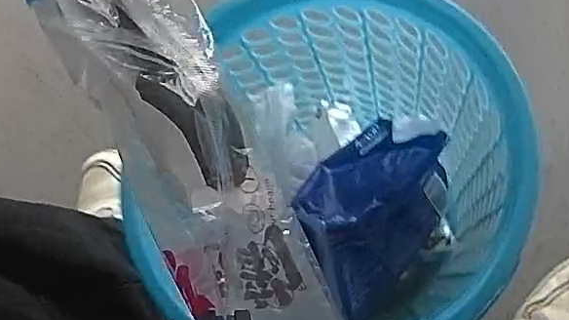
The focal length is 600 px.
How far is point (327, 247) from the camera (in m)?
0.40
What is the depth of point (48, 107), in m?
0.75
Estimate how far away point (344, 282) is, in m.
0.40
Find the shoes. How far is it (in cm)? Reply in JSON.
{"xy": [564, 289], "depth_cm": 46.0}
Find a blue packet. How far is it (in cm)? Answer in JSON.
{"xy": [367, 190], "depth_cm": 42.8}
